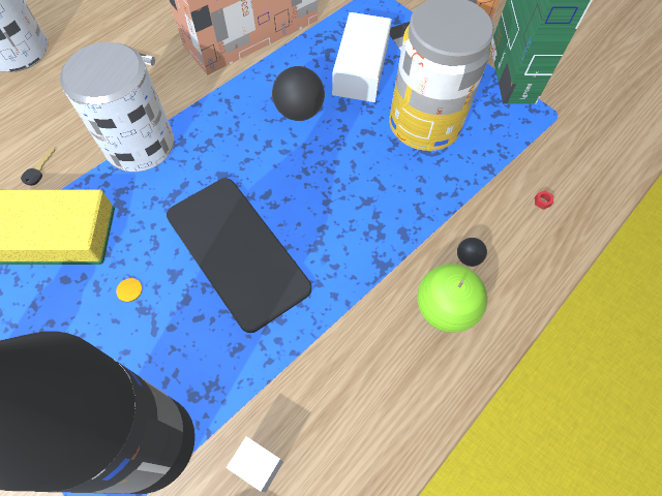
What is the depth value of the key at (35,172)?
Approximately 52.9 cm.
What is the depth value of the can at (118,104)?
Approximately 44.6 cm.
What is the depth value of pixel (131,335)?
Approximately 45.7 cm.
What is the depth value of pixel (605,314)?
Approximately 120.5 cm.
What is the depth value of pixel (589,310)?
Approximately 120.9 cm.
What is the depth value of pixel (35,182)?
Approximately 52.4 cm.
